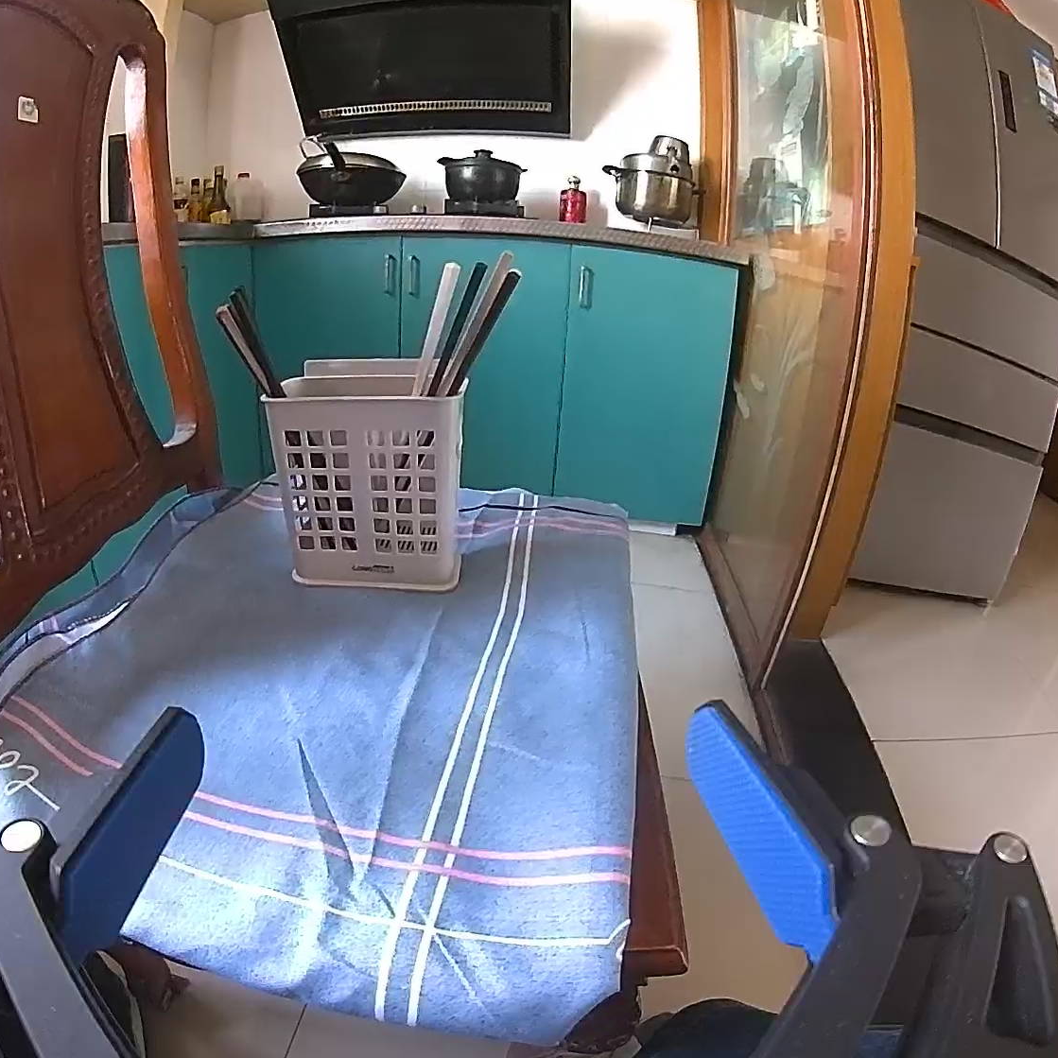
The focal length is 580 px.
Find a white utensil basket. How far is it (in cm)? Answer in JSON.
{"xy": [365, 458], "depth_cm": 40.5}
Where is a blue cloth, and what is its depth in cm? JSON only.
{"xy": [402, 838], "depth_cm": 24.6}
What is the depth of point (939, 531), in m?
1.16
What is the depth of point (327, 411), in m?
0.39
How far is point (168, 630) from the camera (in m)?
0.39
